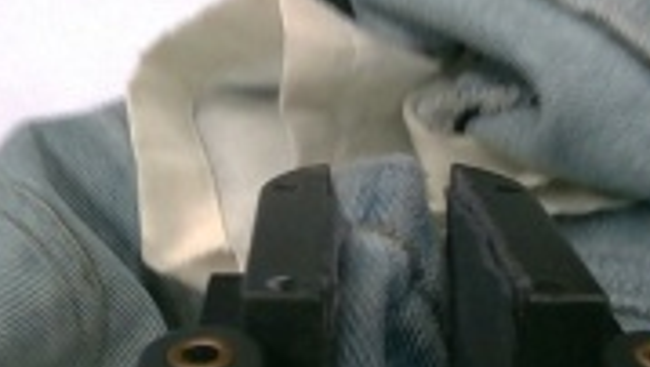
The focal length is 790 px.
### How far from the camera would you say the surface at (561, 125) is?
5.1 in from the camera.

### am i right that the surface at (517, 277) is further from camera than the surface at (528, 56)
no

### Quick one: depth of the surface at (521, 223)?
The surface at (521, 223) sits about 3.5 in away.

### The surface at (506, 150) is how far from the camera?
Its depth is about 5.7 in.

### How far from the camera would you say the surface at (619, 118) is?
It's roughly 5.0 in from the lens.

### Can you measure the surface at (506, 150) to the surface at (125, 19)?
About 7.0 in apart.

